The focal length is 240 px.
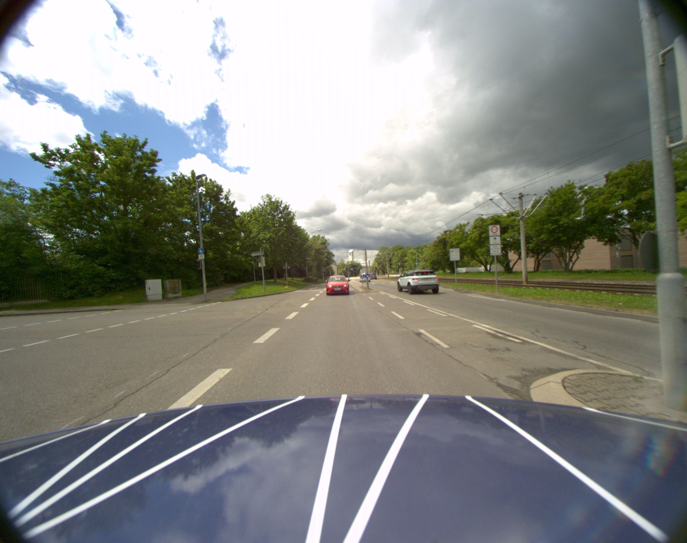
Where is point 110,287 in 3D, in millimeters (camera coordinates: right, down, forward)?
(-16571, 897, 17030)

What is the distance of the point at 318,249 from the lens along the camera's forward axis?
47.8 meters

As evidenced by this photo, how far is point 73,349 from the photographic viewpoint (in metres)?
6.06

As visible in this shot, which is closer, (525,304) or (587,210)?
(525,304)

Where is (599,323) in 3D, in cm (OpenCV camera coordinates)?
(707, 135, 670)

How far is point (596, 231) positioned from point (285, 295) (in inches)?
1027

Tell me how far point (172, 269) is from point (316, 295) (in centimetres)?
1455

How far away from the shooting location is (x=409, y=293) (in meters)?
17.4

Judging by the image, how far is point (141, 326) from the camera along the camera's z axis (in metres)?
8.93

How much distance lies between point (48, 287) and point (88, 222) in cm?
583

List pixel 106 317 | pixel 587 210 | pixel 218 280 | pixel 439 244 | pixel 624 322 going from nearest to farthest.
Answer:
pixel 624 322
pixel 106 317
pixel 587 210
pixel 218 280
pixel 439 244

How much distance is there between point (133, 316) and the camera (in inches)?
462

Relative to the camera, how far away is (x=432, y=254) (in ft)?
176

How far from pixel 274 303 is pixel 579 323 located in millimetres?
13486

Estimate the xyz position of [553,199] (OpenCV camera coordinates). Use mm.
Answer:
(18988, -6797, 21949)

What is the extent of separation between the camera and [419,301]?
12.9 m

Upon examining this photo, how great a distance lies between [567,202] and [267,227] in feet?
96.1

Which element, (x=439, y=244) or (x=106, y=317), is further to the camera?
(x=439, y=244)

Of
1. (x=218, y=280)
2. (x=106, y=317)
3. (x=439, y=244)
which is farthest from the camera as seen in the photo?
(x=439, y=244)

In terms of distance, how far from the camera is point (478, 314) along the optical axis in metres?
8.80

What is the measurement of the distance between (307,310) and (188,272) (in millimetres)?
17398

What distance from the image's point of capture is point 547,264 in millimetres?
46010

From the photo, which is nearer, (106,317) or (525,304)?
(525,304)
